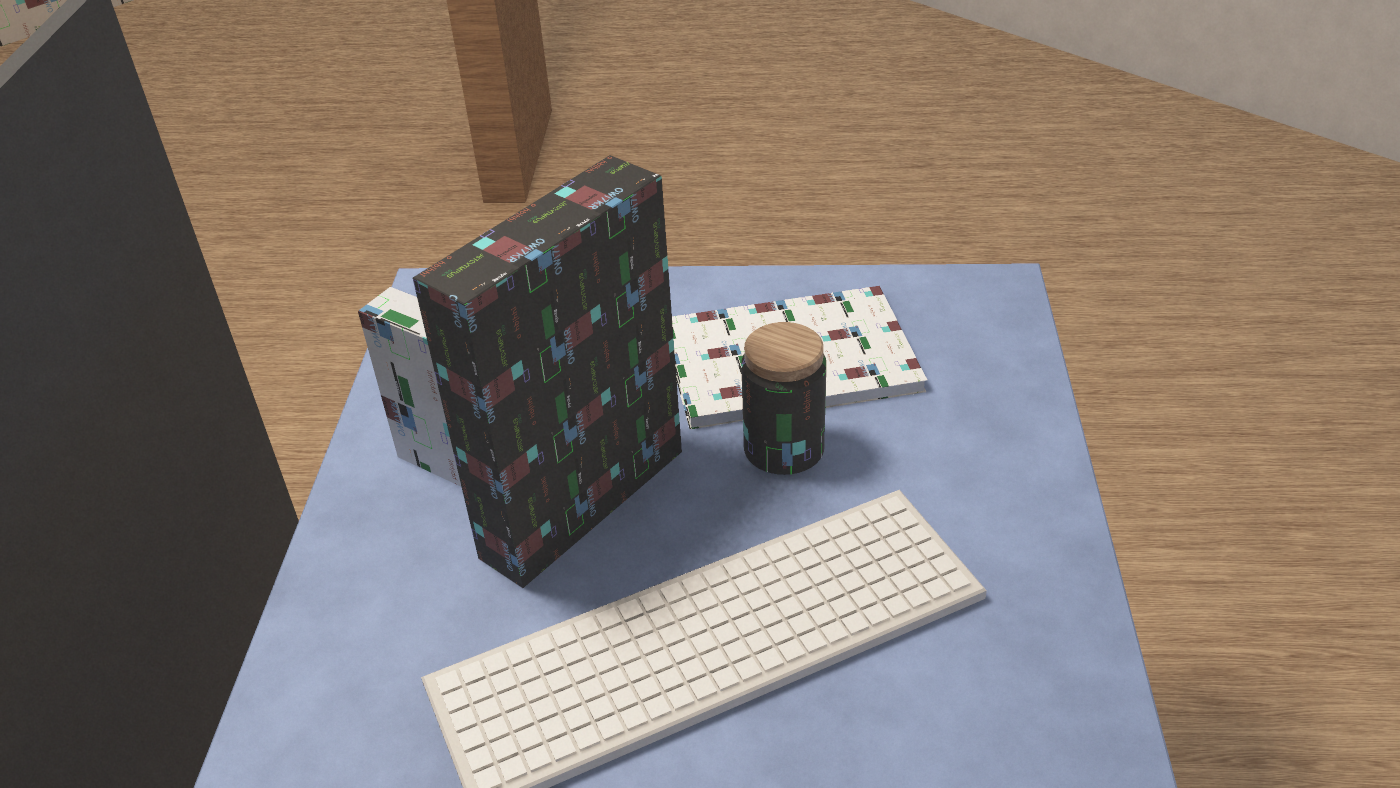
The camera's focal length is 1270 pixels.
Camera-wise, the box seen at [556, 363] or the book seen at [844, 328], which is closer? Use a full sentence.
Of the two, the box seen at [556, 363] and the book seen at [844, 328], the one nearest the camera is the box.

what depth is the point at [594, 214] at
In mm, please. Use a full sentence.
The camera is separated from the point at [594, 214] by 949mm.

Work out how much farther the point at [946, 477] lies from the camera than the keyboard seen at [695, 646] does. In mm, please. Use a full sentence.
The distance from the camera to the point at [946, 477] exceeds that to the keyboard seen at [695, 646] by 152mm.

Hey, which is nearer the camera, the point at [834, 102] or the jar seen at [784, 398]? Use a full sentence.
In the comparison between the point at [834, 102] and the jar seen at [784, 398], the closer to the camera is the jar seen at [784, 398].

